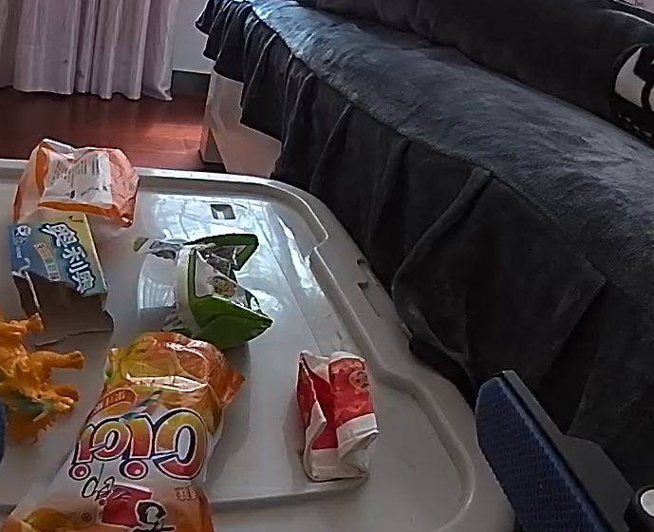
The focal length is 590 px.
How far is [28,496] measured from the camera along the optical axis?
0.200 meters

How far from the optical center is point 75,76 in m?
1.830

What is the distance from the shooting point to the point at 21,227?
0.337 meters

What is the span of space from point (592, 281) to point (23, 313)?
1.092 feet

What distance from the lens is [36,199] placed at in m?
0.396

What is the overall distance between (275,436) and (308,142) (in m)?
0.435

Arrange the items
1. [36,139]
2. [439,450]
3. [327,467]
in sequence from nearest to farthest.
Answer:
[327,467] → [439,450] → [36,139]

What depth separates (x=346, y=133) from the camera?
55.1cm

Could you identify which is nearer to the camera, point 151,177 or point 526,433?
point 526,433

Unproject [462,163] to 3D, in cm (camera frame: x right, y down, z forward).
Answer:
(9.2, -6.7, 38.2)

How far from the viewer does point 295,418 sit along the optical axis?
313 mm

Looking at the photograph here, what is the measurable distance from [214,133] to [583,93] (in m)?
1.059

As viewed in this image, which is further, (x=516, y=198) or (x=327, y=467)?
(x=516, y=198)

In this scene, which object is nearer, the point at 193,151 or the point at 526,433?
the point at 526,433

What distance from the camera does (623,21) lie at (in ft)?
1.818

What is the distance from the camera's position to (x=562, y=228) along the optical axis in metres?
0.310

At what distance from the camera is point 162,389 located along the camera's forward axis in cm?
25.3

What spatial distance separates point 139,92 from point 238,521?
1.952 metres

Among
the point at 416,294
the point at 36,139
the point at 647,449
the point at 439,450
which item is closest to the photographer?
the point at 647,449

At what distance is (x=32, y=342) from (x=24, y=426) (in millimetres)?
80

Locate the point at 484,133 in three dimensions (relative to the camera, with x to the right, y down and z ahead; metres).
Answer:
(0.116, -0.094, 0.407)

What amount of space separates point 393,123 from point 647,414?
0.316 metres

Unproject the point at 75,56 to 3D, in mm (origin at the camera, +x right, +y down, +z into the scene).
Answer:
(-854, -721, 1788)
